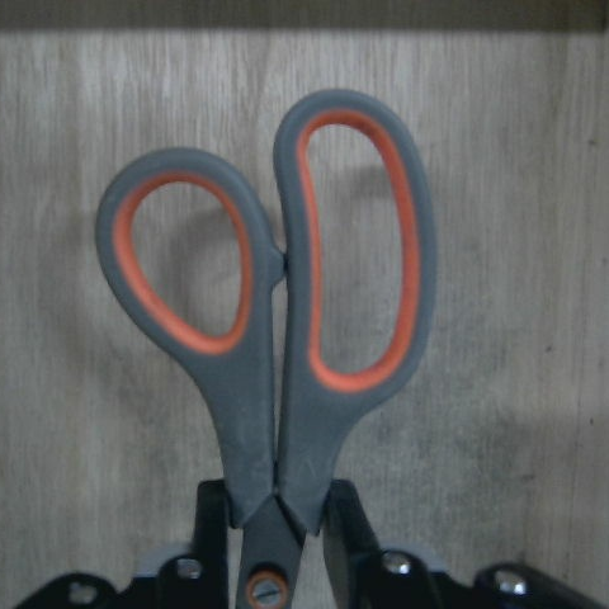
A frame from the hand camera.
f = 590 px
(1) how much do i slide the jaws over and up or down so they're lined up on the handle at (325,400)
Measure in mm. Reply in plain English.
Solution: The in-plane displacement between the gripper axis and the handle at (325,400) amounts to 10 mm to the right and 39 mm up.
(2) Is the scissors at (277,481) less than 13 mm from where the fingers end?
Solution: nope
